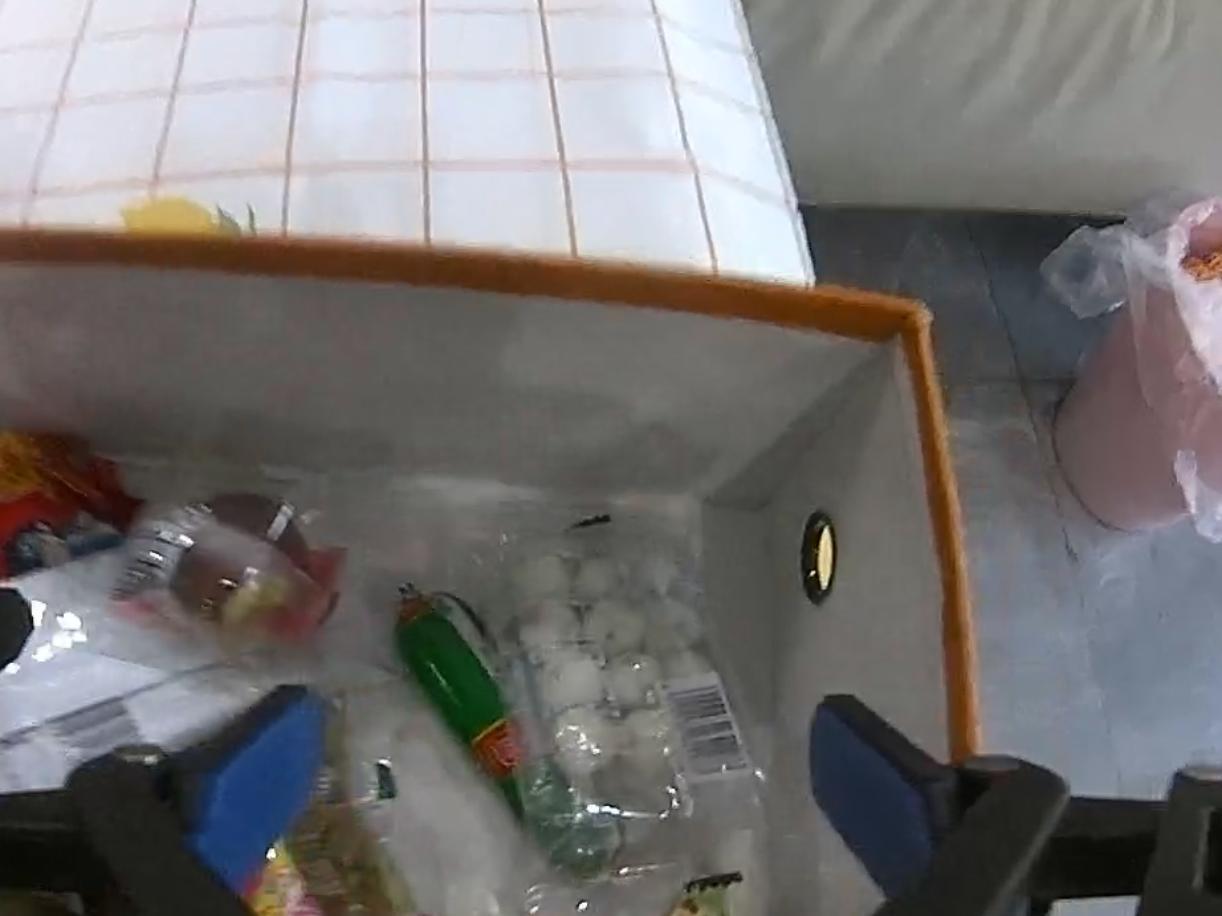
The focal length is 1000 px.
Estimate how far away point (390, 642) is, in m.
0.263
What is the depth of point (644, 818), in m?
0.233
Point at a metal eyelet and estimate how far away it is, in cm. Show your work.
Pixel: (819, 556)
Edge pixels: (819, 509), (819, 605)
Size in the image = 605 - 509 = 96 px
Real size: about 2.4 cm
Depth = focal length * real size / size in the image = 1000 * 2.4 / 96 = 25.0 cm
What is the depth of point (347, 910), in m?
0.212
